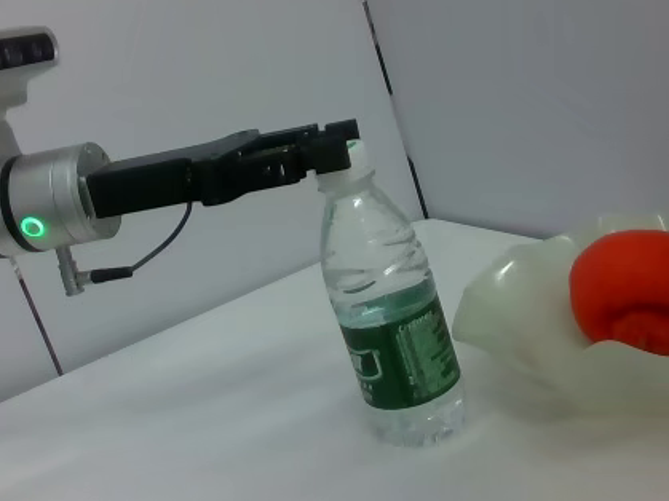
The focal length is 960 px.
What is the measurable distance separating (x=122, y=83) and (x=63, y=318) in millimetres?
226

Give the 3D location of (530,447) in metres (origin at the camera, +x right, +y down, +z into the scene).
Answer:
(0.107, 0.108, 0.533)

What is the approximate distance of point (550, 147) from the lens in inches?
31.49

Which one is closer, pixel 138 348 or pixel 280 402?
pixel 280 402

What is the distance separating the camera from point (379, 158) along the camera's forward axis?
100.7cm

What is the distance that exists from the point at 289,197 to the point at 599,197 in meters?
0.325

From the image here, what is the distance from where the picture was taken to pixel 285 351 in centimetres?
77.9

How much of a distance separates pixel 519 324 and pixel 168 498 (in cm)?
24.7

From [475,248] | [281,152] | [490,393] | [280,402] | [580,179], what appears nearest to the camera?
[281,152]

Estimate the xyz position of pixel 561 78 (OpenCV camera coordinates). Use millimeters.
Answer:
(173, -131, 752)

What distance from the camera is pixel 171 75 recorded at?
2.957ft

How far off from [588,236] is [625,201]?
0.097 metres

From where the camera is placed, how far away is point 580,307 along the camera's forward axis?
1.960 ft

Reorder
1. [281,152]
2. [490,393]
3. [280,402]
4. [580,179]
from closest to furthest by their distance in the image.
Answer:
[281,152] → [490,393] → [280,402] → [580,179]

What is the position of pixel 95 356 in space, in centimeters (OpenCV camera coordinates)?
(-23.0, 10.2, 92.0)

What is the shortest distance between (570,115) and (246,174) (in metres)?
0.332

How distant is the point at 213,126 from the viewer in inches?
36.48

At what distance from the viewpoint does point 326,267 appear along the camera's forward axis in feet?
1.824

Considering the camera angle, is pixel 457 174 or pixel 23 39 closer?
pixel 23 39

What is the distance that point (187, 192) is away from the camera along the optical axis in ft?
1.761

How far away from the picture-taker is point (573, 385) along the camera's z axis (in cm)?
52.9

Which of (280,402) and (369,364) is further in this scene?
(280,402)

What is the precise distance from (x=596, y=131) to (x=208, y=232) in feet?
1.272
